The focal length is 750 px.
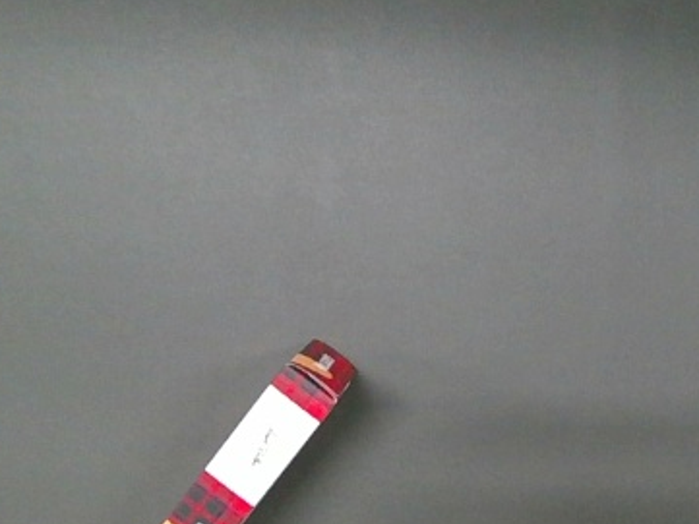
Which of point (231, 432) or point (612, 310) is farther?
point (231, 432)

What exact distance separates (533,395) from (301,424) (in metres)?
0.17

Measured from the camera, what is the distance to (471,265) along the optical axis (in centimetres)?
53.9

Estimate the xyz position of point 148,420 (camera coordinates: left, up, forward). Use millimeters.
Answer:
(149, -120, 573)

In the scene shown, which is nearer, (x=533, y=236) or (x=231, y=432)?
(x=533, y=236)

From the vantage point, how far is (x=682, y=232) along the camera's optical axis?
20.39 inches

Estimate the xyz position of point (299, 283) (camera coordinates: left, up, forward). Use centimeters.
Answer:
(3.5, -1.7, 55.5)

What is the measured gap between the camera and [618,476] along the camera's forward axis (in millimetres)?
533

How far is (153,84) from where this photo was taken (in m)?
0.56

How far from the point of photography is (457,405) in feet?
1.79

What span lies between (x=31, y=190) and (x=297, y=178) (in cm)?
19.1

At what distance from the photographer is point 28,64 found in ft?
1.88

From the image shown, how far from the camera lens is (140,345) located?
57.1cm

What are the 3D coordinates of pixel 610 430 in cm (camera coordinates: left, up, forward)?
(-19.5, -12.5, 53.3)

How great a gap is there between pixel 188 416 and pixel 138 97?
23.2 centimetres

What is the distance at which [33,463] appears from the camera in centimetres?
58.5

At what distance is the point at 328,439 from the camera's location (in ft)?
1.88

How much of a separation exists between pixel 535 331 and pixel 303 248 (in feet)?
0.59

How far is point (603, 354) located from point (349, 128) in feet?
0.80

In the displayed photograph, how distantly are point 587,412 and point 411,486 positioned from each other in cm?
14.3

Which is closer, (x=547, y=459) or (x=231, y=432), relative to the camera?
(x=547, y=459)
